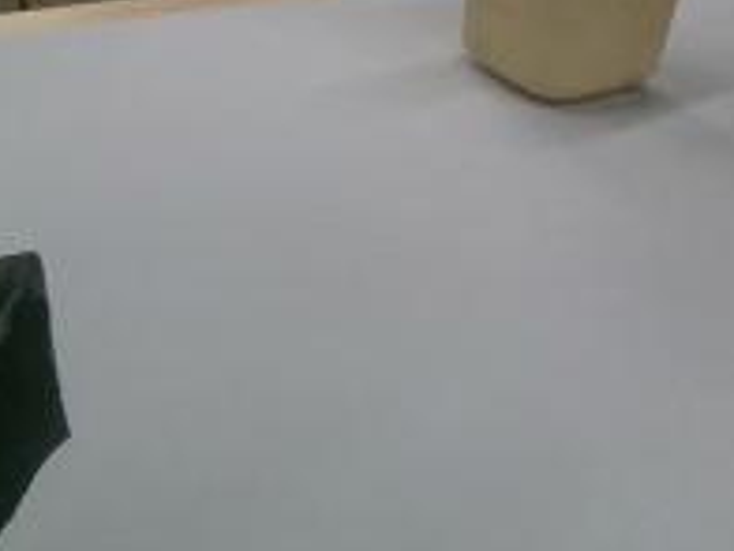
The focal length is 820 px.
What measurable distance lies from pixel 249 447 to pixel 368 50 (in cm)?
27.3

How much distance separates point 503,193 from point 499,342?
3.48 inches

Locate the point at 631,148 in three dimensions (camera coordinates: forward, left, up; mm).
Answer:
(355, -116, 56)

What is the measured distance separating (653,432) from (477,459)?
0.164 ft

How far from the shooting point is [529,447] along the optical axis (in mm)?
212

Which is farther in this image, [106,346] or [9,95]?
[9,95]

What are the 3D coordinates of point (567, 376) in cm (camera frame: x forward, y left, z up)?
(23.5, -5.7, -2.9)

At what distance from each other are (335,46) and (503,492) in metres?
0.289

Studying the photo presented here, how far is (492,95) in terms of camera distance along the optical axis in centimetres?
39.1

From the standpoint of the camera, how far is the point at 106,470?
0.196 m

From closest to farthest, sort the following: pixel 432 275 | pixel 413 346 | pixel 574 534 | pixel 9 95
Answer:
pixel 574 534 → pixel 413 346 → pixel 432 275 → pixel 9 95

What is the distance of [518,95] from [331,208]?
144 mm

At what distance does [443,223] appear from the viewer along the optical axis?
0.295 m

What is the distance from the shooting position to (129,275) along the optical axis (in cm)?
25.7

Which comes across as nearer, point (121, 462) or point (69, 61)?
point (121, 462)

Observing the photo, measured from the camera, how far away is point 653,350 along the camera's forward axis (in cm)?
24.7

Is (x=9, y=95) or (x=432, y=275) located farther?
(x=9, y=95)

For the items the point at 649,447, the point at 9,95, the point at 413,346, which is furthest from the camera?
the point at 9,95

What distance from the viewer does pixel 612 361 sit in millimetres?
241

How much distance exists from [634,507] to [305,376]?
90 millimetres

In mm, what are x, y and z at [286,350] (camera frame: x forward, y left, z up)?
(234, 23, -21)

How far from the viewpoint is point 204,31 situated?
428mm

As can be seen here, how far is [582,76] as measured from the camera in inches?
14.72
